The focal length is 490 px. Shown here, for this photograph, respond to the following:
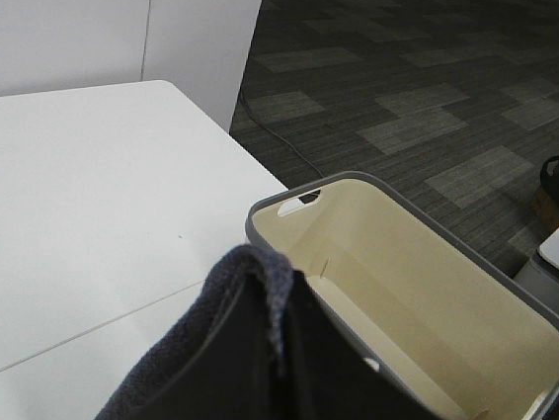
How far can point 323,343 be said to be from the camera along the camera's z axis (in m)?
0.086

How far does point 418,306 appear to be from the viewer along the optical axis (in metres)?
0.715

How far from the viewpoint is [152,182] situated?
90.6cm

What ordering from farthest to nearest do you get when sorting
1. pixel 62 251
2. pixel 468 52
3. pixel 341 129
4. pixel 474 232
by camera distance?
pixel 468 52, pixel 341 129, pixel 474 232, pixel 62 251

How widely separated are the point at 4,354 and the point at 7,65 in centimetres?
64.7

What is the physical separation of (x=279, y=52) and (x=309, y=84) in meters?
0.466

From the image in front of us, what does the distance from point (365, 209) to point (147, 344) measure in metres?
0.364

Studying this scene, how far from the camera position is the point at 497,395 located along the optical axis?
2.148ft

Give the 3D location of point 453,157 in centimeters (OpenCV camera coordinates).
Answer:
(102.7, -31.0, 289.0)

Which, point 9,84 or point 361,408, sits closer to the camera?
point 361,408

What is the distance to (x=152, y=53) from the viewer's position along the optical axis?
1.214 meters

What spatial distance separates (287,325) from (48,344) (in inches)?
24.39

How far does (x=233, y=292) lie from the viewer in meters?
0.123

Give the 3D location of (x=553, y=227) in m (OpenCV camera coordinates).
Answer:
(1.380, 0.086, 2.517)

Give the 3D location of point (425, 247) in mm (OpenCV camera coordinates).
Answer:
(202, 51, 686)

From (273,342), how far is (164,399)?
3.1cm

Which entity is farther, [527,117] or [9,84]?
[527,117]

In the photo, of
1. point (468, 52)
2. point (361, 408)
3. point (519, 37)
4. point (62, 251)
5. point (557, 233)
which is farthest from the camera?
point (519, 37)

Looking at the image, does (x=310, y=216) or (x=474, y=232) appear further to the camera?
(x=474, y=232)

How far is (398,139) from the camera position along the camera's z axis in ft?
9.446

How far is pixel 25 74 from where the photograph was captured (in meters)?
1.020

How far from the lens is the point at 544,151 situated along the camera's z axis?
326.7 centimetres

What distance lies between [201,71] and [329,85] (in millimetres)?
1990
